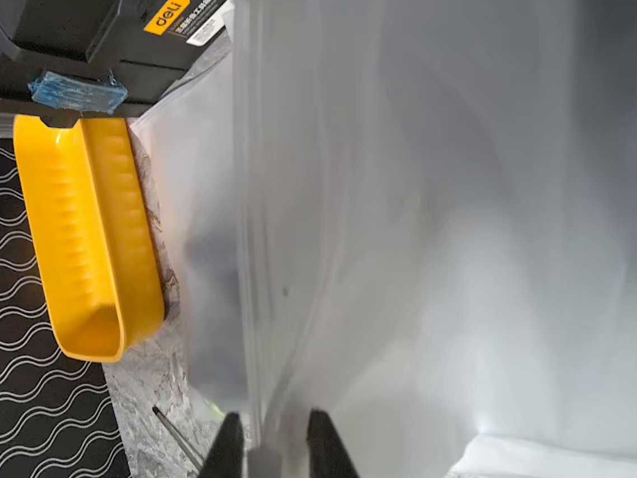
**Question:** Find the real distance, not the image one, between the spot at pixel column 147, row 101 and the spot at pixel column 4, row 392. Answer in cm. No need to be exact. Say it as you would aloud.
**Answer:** fifty-two centimetres

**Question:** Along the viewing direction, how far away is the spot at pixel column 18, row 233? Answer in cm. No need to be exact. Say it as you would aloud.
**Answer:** sixty-four centimetres

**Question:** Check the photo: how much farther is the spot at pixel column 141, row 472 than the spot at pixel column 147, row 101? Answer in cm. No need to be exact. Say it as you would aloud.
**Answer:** twenty-one centimetres

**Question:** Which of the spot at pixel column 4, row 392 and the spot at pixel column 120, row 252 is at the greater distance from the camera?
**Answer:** the spot at pixel column 4, row 392

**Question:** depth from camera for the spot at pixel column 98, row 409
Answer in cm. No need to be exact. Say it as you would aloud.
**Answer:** sixty-seven centimetres

